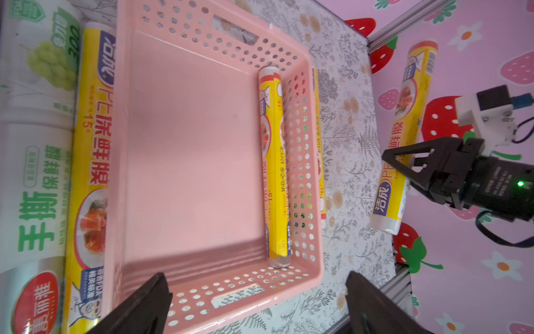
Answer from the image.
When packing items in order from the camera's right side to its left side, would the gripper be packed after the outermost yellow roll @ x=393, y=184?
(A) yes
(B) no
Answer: A
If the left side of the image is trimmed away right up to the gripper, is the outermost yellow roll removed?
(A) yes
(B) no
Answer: B
